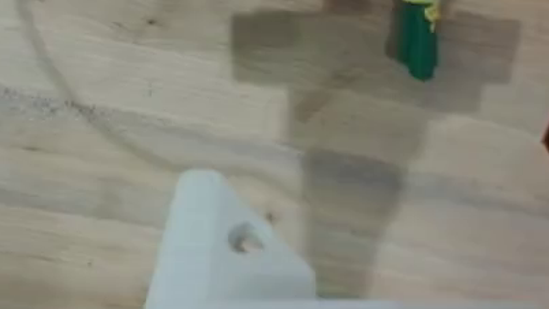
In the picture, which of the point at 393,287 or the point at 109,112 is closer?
the point at 109,112

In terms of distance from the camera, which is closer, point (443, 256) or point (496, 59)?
point (496, 59)

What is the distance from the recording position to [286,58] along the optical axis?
325 mm

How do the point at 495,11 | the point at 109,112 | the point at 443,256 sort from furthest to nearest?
the point at 443,256 → the point at 109,112 → the point at 495,11

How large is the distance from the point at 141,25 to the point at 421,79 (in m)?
0.183

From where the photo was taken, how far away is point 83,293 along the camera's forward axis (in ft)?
1.278

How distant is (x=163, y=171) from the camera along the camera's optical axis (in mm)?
353

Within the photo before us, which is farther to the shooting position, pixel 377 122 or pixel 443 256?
pixel 443 256

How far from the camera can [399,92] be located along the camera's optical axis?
330mm

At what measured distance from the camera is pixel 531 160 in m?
0.343

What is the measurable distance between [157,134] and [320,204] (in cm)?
12.3

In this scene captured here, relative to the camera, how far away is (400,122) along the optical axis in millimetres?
337

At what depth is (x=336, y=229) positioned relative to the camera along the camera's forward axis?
0.366 meters

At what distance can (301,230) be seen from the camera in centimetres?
36.7

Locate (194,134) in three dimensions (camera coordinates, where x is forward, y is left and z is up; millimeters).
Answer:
(343, 54, 14)

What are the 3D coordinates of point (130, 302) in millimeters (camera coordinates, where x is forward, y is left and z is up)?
(391, 108, -112)

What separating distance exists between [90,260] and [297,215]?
155 mm

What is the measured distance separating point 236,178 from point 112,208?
3.58 inches

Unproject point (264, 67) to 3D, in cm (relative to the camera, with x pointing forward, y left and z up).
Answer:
(32.7, 0.6, 5.7)

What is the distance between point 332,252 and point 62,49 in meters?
0.232

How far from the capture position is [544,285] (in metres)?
0.379

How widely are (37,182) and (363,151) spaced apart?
227 millimetres

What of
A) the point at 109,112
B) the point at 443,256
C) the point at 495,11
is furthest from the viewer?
the point at 443,256
